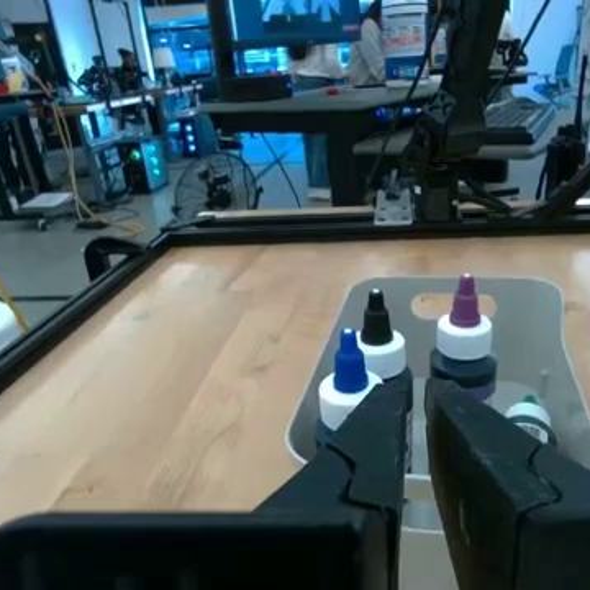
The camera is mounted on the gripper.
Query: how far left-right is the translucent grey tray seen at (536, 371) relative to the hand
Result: Something like 4.3 inches to the right.
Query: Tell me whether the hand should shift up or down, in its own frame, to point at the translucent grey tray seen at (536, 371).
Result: The gripper should go down.
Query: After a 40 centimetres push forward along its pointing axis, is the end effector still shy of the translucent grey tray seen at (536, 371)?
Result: No.
